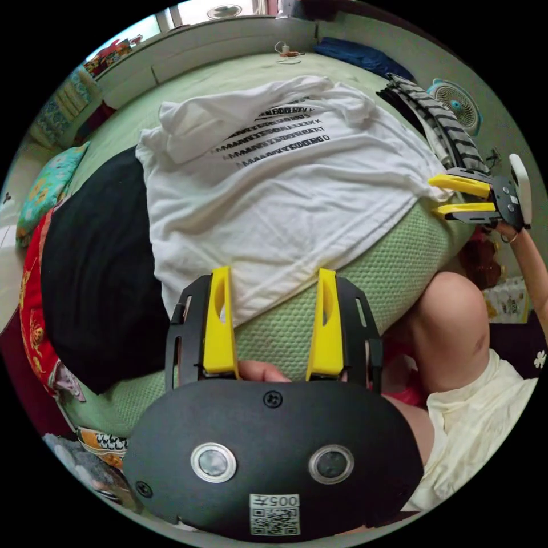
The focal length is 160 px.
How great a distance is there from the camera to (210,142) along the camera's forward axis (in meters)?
0.162

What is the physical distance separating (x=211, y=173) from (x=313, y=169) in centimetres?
12.2

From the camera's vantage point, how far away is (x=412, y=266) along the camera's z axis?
14.2cm

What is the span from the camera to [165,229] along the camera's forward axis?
141 millimetres

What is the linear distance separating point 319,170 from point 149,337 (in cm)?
26.9

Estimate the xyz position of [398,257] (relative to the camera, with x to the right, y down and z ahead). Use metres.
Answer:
(0.133, -0.023, 0.142)

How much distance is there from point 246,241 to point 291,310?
75mm

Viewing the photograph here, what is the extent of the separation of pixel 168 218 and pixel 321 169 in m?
0.183

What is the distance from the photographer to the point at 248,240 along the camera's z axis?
14.6cm

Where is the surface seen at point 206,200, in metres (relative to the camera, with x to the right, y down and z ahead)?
(-0.073, -0.082, 0.146)

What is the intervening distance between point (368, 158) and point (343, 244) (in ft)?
0.481

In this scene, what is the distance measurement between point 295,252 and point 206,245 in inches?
3.39

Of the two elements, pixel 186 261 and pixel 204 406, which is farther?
pixel 186 261

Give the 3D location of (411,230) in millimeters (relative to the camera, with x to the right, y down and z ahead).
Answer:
(163, -58, 145)

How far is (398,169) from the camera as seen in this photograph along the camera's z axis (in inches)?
6.16

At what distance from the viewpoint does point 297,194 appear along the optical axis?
15.4 centimetres

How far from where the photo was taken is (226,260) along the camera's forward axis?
0.142m

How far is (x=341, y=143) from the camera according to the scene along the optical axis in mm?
164

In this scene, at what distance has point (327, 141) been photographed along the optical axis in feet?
0.541

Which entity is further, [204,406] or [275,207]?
[275,207]
